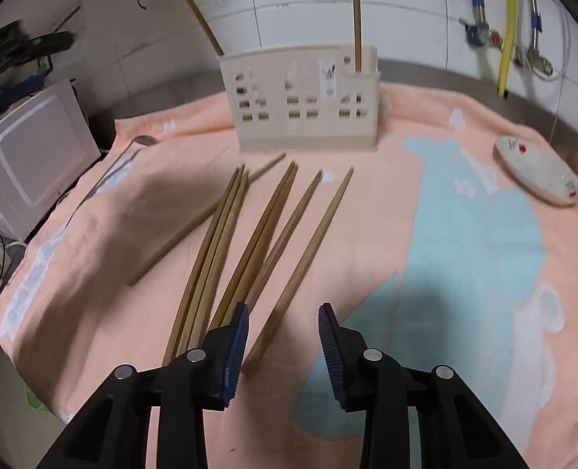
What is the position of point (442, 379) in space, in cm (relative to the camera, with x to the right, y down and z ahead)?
(5.2, 4.7, 6.0)

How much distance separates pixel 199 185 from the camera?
285mm

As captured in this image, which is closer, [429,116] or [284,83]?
[284,83]

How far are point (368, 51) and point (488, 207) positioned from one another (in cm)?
24.4

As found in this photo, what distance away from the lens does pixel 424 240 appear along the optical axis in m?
0.191

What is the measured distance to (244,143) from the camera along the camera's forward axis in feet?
1.061

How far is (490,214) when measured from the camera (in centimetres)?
20.5

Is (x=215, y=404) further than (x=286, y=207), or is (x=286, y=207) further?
(x=286, y=207)

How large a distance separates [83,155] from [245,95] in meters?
0.449

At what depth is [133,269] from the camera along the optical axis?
200mm

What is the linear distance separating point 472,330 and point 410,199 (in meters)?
0.144

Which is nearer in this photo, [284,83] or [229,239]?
[229,239]

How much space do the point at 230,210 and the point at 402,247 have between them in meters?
0.165

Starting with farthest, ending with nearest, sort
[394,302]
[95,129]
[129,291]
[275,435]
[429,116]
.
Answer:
[95,129] > [429,116] > [129,291] > [394,302] > [275,435]

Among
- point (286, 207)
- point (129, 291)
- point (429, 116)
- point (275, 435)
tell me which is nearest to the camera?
point (275, 435)

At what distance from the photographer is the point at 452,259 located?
0.173m

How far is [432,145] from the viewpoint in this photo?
31.8 cm

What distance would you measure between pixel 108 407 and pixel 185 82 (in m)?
0.506

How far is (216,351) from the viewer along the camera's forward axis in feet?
0.261

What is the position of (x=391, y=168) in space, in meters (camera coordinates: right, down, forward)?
(0.123, -0.080, 0.274)

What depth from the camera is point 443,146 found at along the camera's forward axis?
1.042ft

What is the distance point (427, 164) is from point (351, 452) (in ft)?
1.037

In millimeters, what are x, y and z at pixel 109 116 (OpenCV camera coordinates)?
(-437, -302, 440)
